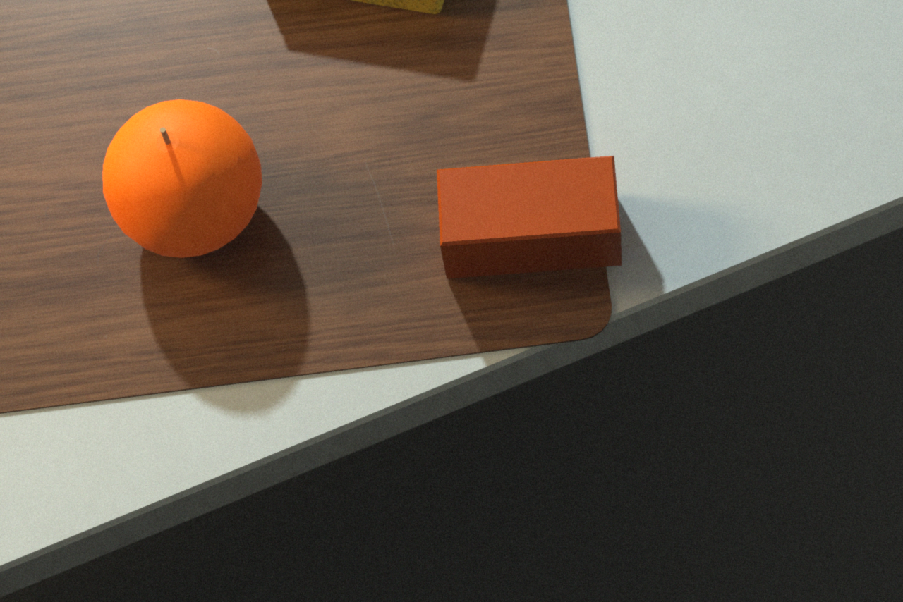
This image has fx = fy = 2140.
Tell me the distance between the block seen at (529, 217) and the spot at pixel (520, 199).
0.010 m.
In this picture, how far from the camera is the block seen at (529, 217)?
0.904 m.
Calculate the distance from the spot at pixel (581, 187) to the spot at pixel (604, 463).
0.852 m.
